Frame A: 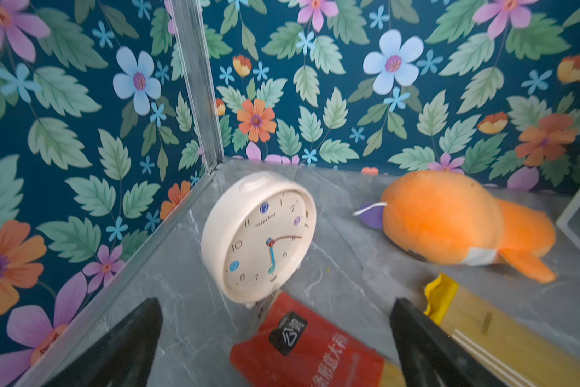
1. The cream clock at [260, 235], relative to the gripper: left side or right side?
Hmm, left.
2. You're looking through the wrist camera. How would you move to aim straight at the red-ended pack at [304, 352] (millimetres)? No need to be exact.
Roughly 23 millimeters to the right and 116 millimeters down.
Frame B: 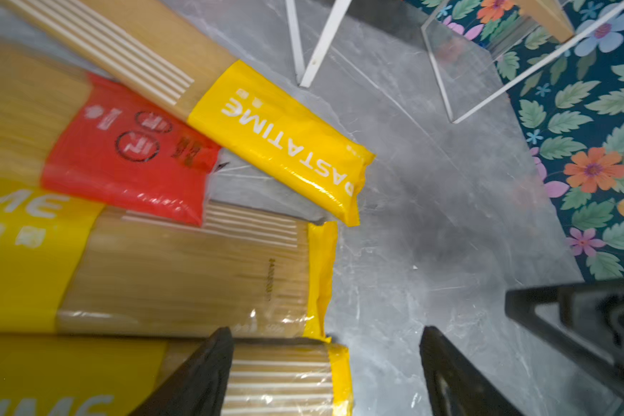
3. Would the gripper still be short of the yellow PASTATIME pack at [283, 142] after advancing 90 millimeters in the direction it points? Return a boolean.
True
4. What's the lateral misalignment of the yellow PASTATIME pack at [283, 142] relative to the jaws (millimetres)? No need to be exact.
Estimate: 37 millimeters to the left.
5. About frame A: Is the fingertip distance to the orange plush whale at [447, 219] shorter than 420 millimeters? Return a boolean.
True
